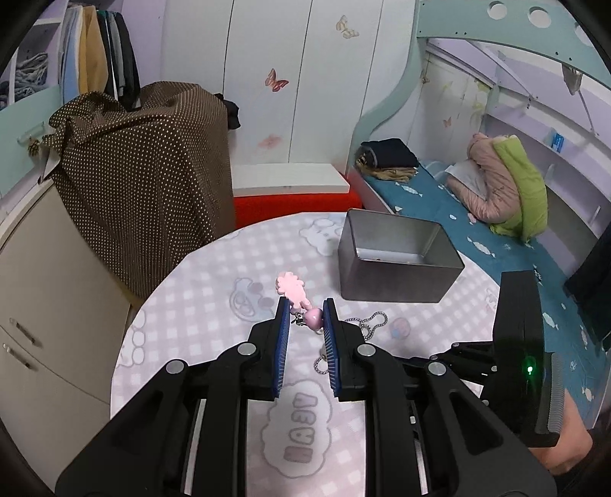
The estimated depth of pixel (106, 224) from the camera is 0.542 m.
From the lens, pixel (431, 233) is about 0.310 m away.
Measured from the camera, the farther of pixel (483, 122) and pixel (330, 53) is pixel (483, 122).
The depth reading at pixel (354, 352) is 0.077 m.
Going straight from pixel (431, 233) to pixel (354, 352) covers 0.292 m.
